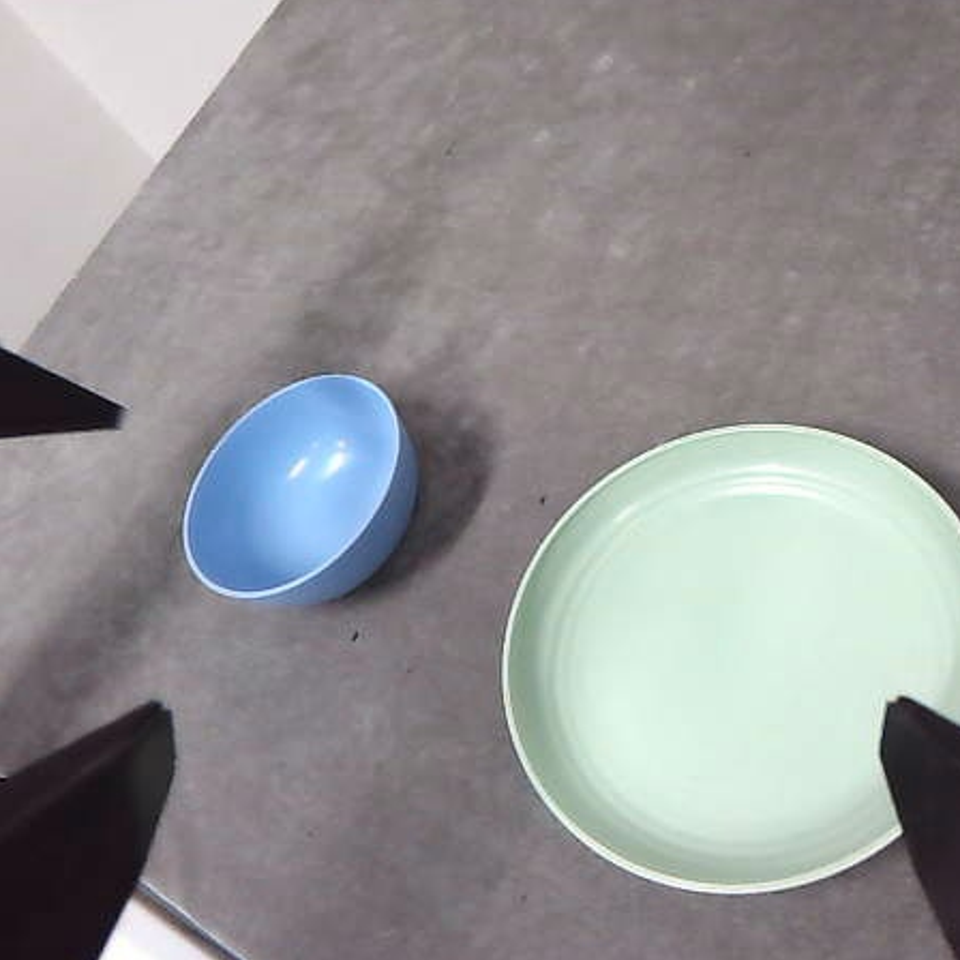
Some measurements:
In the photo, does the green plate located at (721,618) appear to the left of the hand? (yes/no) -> no
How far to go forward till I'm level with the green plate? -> 26.9 cm from the fingertips.
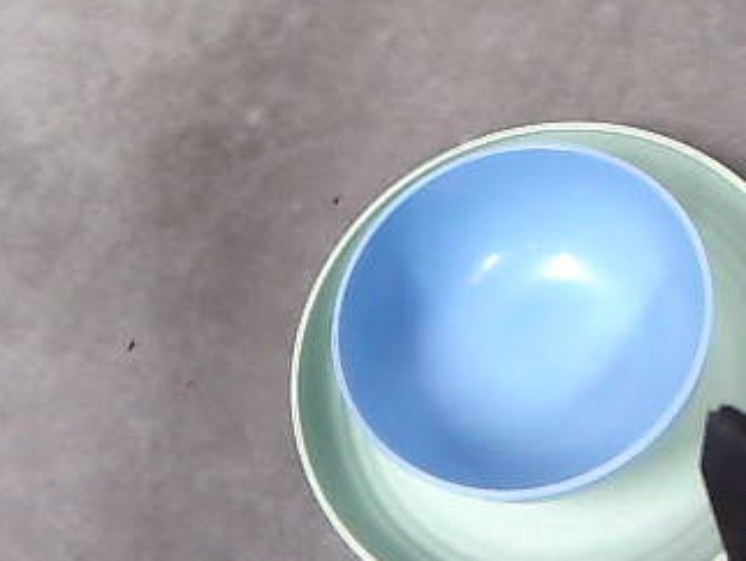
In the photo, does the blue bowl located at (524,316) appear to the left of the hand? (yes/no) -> no
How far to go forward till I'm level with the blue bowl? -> 27.6 cm from the fingertips.
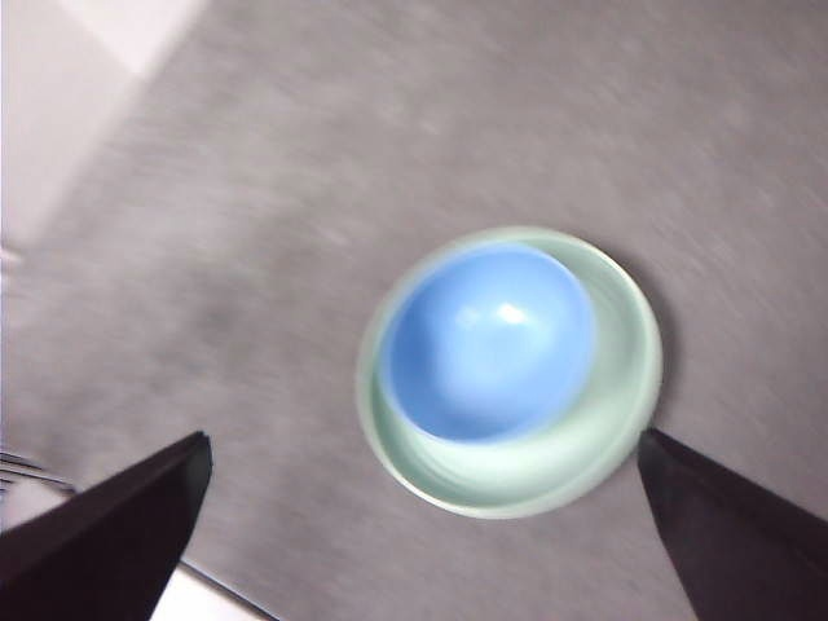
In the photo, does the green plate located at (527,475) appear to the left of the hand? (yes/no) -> no
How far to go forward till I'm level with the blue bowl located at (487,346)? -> 27.7 cm from the fingertips.
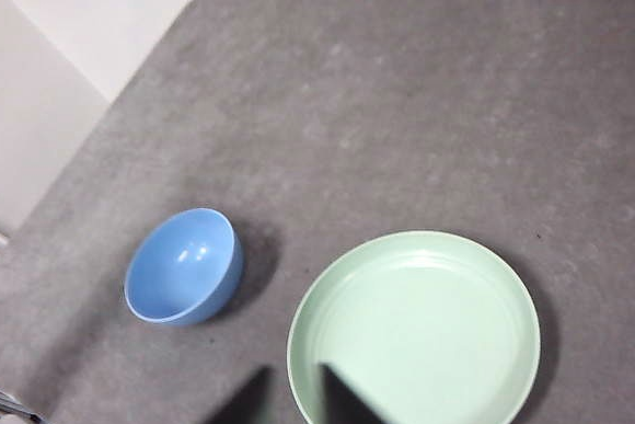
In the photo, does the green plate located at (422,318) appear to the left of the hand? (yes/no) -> no
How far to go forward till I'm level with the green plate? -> 26.7 cm from the fingertips.
